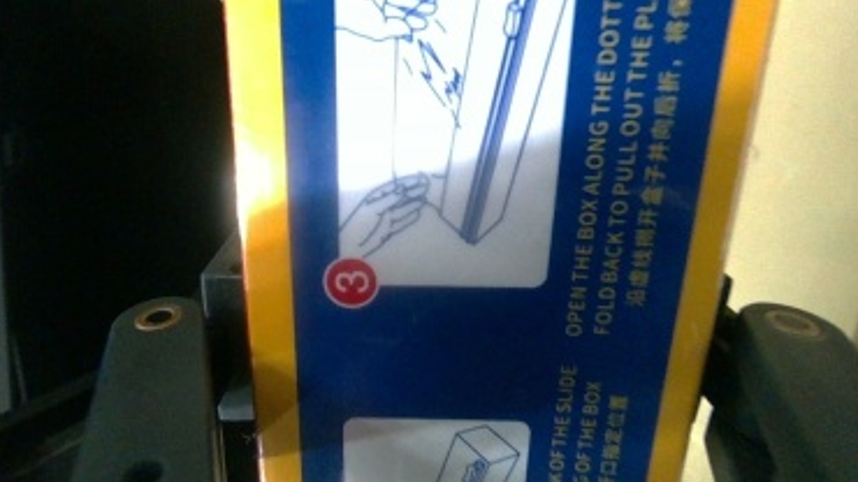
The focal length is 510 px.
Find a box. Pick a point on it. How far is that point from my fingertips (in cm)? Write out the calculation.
Where the fingertips would meet: at (428, 233), depth: about 11.2 cm
Box: at (492, 77), depth: about 6.0 cm
Forward = object depth - fingertip depth = 6.0 - 11.2 = -5.2 cm
Right of the fingertips: about 0.4 cm
Down from the fingertips: about -2.2 cm
Straight-line distance = sqrt(forward^2 + right^2 + down^2) = sqrt((-5.2)^2 + 0.4^2 + (-2.2)^2) = 5.7 cm
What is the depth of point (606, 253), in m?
0.07
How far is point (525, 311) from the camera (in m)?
0.07
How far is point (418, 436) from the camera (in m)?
0.07
